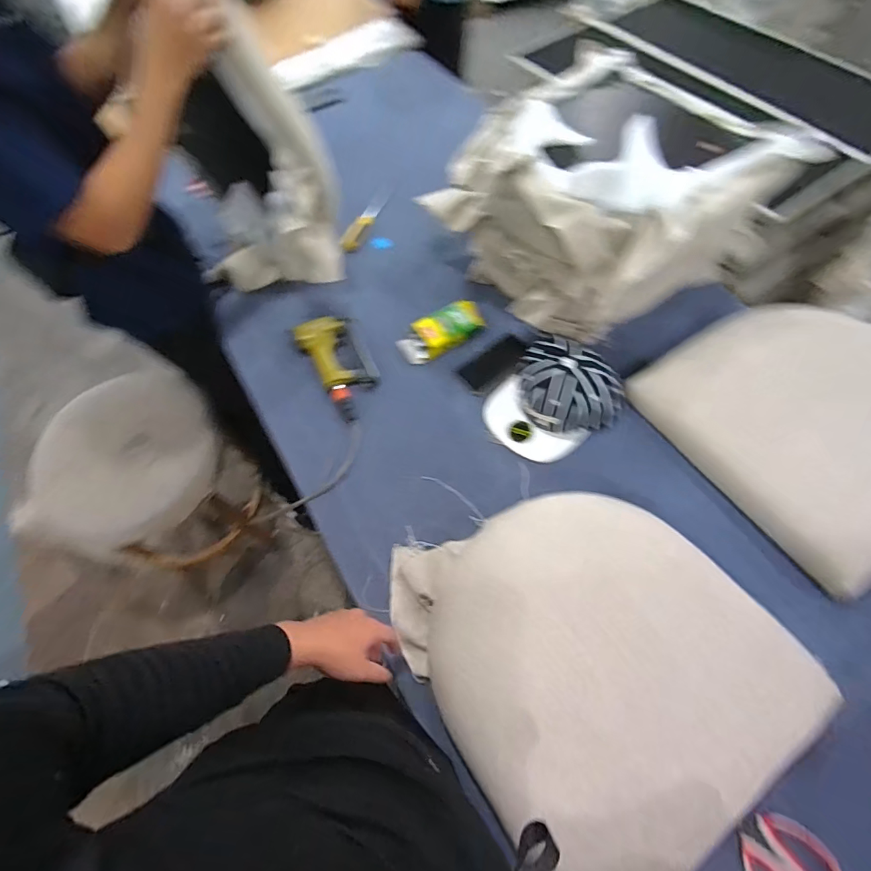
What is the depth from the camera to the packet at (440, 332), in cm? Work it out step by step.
Edges: (401, 352), (478, 308)
Physical span across the line of sight: about 18.9 cm
Span in the image = sqrt((478 - 401)^2 + (352 - 308)^2) = 89 px
Focal length: about 460 px
Depth = focal length * physical span / span in the image = 460 * 18.9 / 89 = 97.7 cm
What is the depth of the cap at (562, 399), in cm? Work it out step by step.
Edges: (595, 352), (512, 453)
Physical span across the line of sight: about 24.0 cm
Span in the image = sqrt((595 - 512)^2 + (453 - 352)^2) = 131 px
Depth = focal length * physical span / span in the image = 460 * 24.0 / 131 = 84.3 cm
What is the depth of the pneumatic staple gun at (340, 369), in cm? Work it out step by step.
Edges: (297, 325), (357, 417)
Physical span across the line of sight: about 22.5 cm
Span in the image = sqrt((357 - 297)^2 + (417 - 325)^2) = 110 px
Depth = focal length * physical span / span in the image = 460 * 22.5 / 110 = 94.1 cm
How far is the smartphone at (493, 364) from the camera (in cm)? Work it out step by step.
Edges: (465, 385), (526, 340)
Physical span across the line of sight: about 15.4 cm
Span in the image = sqrt((526 - 465)^2 + (385 - 340)^2) = 76 px
Depth = focal length * physical span / span in the image = 460 * 15.4 / 76 = 93.2 cm
